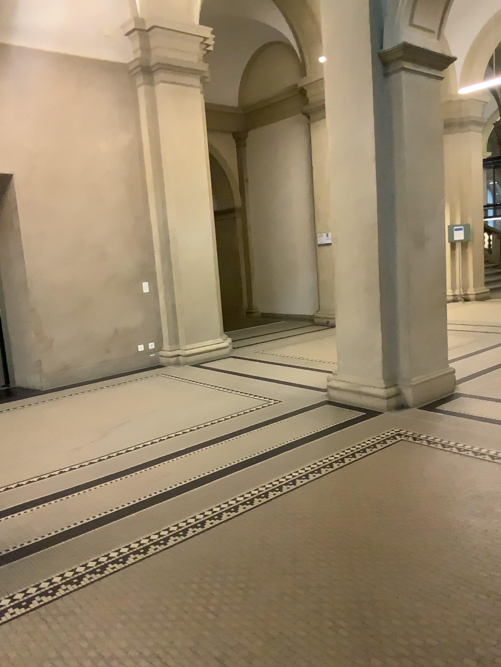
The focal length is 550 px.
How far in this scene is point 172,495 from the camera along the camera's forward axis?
3656mm

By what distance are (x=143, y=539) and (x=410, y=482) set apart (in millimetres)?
1697

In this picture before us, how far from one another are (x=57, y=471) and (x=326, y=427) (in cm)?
220

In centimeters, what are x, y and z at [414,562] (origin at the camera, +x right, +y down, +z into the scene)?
(80, 114, 267)

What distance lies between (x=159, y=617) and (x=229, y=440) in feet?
7.53

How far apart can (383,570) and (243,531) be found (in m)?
0.83

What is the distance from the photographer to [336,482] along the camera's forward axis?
3.66 m

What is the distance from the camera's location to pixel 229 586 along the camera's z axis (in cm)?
259

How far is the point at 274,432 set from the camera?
4762mm

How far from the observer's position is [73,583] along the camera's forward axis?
8.90ft

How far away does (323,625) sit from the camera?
2279 millimetres

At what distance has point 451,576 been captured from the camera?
2.55 metres

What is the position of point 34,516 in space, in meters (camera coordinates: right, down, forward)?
(-1.35, 1.19, 3.46)

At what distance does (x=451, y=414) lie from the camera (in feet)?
15.5

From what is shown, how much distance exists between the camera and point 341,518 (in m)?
3.16

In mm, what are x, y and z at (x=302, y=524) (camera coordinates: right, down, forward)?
(302, 1120, 3137)
